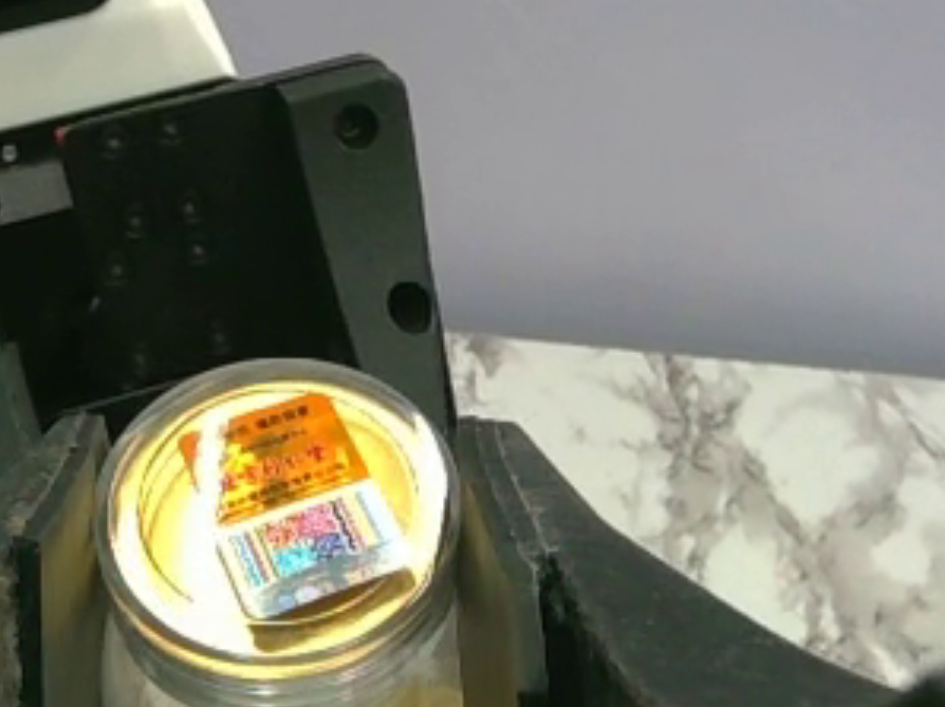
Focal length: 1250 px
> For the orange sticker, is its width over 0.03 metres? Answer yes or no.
No.
